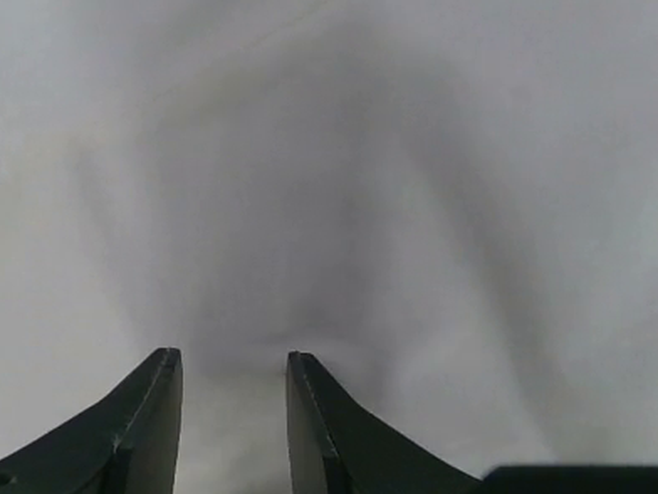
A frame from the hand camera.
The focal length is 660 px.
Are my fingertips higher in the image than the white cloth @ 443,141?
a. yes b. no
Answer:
b
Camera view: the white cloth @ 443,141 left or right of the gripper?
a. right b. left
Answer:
a
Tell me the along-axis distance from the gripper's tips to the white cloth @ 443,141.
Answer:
2.5 centimeters.
